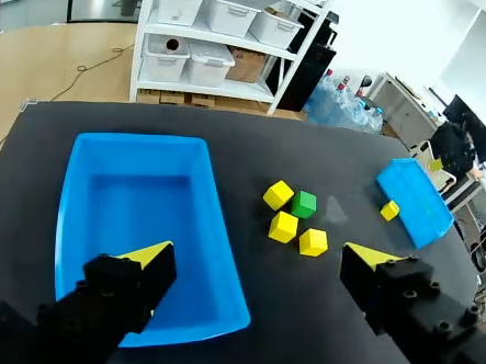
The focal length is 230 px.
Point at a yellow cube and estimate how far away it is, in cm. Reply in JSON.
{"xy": [284, 225], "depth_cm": 30.7}
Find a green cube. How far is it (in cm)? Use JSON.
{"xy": [304, 206], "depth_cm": 34.6}
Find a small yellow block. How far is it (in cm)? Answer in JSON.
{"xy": [314, 239], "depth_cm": 30.9}
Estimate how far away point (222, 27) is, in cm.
125.2
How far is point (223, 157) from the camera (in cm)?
38.3
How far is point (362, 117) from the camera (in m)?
1.724
